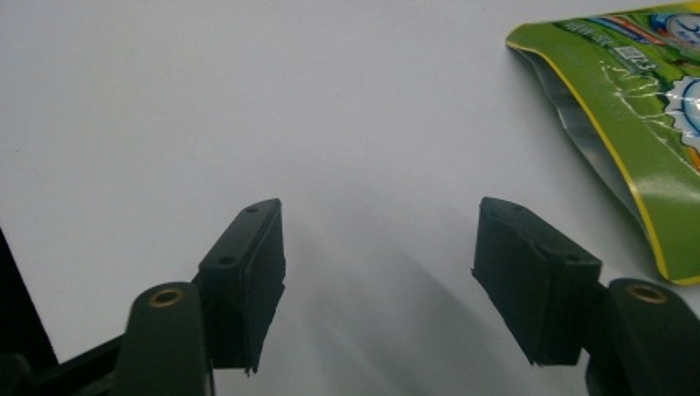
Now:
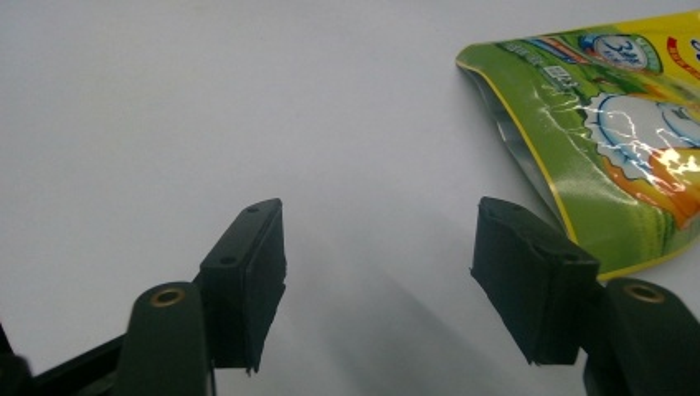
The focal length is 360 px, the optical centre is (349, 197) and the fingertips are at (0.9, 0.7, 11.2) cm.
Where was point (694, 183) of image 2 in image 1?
out of view
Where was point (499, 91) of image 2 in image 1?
[562, 73]
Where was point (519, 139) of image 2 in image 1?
[585, 126]
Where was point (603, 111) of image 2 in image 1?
[688, 97]
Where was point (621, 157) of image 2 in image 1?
out of view
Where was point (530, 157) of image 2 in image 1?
[601, 147]
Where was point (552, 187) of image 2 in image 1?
[629, 180]
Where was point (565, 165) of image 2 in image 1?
[644, 156]
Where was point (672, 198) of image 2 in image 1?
out of view
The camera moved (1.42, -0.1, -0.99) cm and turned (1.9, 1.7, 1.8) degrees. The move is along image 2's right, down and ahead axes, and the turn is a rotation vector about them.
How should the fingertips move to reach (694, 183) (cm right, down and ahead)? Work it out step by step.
In image 1: out of view, so can't triangulate
Estimated depth ≈ 11.9 cm
Right of the camera = (x − centre x) × depth / focal length = (694 − 349) × 11.9 / 360 = 11.4 cm
Down from the camera = (y − centre y) × depth / focal length = (183 − 197) × 11.9 / 360 = -0.5 cm
From the fingertips = (right, down, depth) − fingertips = (11.4, -0.5, 11.9) − (0.9, 0.7, 11.2) = (10.5, -1.2, 0.7) cm
Would closing now pinch that exact spot? no
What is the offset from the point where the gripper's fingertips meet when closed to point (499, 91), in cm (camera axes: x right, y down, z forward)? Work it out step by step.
In image 1: (562, 73)
Lens distortion: small
Without the rotation = (562, 73) rotated by (-1.9, -1.7, -1.8) degrees = (542, 82)
Shift in x = 542 − 499 = 43 px
Pixels from centre = 542 − 349 = 193 px
Depth = (focal length × move right − pixels from centre × move ahead) / shift = (360 × 1.42 − 193 × (-0.99)) / 43 = (511.2 − (-191.07)) / 43 = 702.27 / 43 = 16.3 cm
Right of the camera = (x − centre x) × depth / focal length = (499 − 349) × 16.3 / 360 = 6.8 cm
Down from the camera = (y − centre y) × depth / focal length = (91 − 197) × 16.3 / 360 = -4.8 cm
From the fingertips = (right, down, depth) − fingertips = (6.8, -4.8, 16.3) − (0.9, 0.7, 11.2) = (5.9, -5.5, 5.1) cm
Would closing now pinch that exact spot? no
